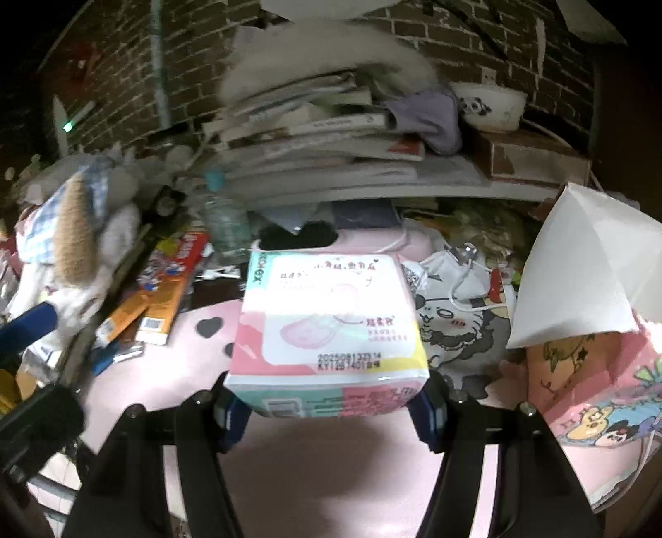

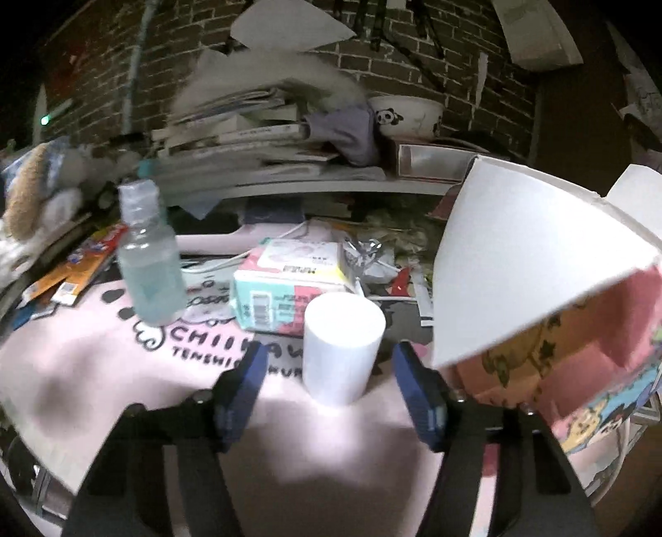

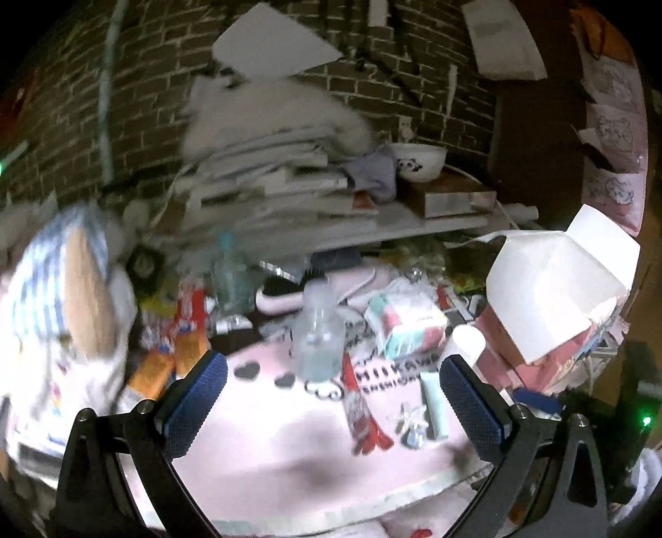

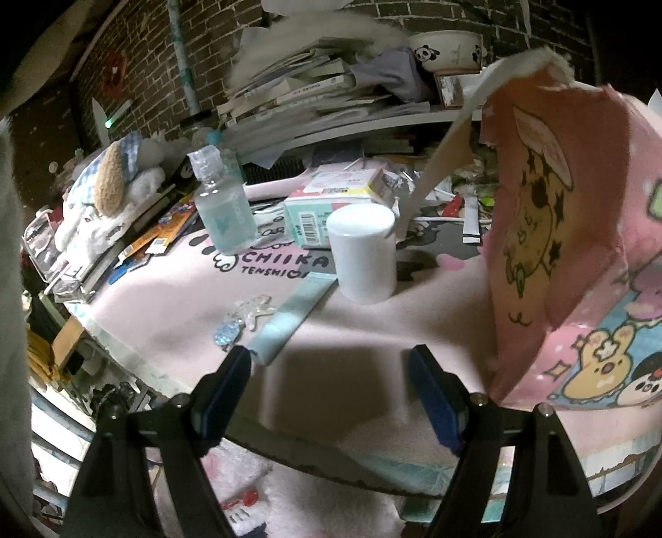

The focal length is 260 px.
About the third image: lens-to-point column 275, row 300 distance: 31.3 cm
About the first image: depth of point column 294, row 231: 24.8 cm
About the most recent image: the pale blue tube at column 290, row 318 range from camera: 15.4 cm
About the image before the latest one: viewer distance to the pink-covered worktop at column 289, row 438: 19.3 cm
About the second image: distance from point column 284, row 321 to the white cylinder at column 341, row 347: 6.5 cm
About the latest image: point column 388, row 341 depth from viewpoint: 13.7 cm
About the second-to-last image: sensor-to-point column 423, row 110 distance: 58.2 cm
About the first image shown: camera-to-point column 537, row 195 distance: 21.0 cm
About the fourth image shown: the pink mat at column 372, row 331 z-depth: 14.4 cm
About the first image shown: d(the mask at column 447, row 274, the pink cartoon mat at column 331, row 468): 21.2 cm
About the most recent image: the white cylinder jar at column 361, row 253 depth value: 13.5 cm
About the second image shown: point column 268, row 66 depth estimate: 32.8 cm
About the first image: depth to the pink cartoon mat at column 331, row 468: 13.1 cm
